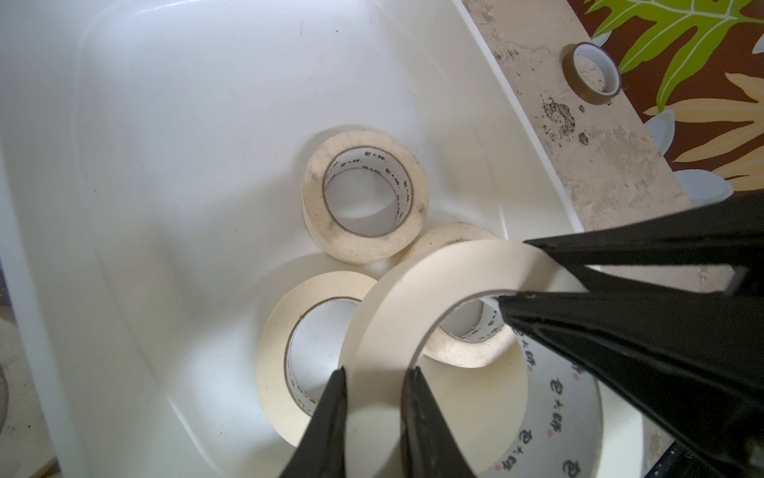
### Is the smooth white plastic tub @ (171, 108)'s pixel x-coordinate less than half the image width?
Yes

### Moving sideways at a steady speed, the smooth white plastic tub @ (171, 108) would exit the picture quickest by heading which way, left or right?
Left

